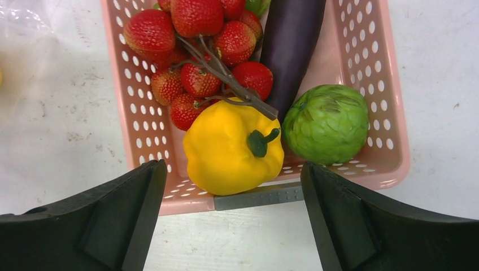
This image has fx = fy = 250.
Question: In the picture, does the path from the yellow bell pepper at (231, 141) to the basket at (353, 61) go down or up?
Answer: up

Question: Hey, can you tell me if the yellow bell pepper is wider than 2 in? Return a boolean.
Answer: true

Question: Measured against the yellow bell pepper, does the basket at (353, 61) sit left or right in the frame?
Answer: right

